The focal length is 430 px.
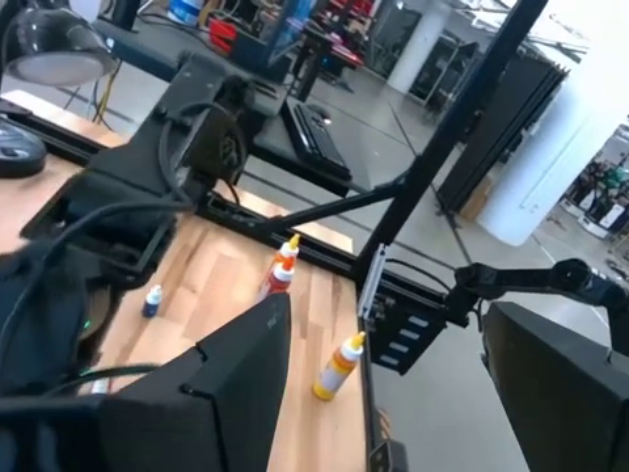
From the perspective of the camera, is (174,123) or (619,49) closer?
(174,123)

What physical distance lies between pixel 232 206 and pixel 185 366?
0.840 meters

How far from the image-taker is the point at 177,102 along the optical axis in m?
0.331

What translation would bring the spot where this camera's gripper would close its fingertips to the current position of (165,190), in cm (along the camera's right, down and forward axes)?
(-12.0, -5.1, 19.1)

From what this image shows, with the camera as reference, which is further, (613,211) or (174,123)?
(613,211)

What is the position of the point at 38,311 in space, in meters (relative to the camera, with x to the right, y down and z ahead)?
(-0.136, 0.038, 0.222)

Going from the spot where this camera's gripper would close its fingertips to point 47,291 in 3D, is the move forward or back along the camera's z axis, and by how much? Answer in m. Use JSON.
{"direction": "forward", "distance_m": 0.119}

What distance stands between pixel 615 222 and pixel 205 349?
19.455 ft

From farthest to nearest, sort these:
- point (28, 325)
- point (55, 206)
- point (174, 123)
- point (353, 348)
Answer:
1. point (353, 348)
2. point (174, 123)
3. point (55, 206)
4. point (28, 325)

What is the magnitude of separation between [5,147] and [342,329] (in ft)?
1.980

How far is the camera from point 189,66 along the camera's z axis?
0.347m

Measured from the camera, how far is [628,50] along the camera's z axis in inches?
129.16

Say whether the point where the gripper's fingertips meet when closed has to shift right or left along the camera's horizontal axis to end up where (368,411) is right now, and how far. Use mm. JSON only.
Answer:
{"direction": "right", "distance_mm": 61}

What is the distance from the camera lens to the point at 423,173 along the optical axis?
2.342ft

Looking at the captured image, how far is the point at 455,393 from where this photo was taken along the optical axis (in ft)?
6.899

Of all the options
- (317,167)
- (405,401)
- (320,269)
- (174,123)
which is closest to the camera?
(174,123)

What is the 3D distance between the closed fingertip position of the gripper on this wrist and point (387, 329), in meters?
0.835

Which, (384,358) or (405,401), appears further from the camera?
(405,401)

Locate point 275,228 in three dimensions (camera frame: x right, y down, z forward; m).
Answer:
(-0.073, -0.014, 0.840)

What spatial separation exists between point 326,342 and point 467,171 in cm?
354.1

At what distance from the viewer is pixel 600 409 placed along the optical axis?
6.1 cm

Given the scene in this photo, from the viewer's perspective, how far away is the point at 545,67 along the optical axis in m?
3.390

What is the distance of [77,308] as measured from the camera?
23.0 cm

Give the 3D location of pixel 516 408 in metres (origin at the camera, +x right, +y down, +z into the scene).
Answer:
(0.043, 0.036, 0.085)

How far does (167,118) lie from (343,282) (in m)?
0.618

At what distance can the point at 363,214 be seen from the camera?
2623 mm

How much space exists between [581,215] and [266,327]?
230.36 inches
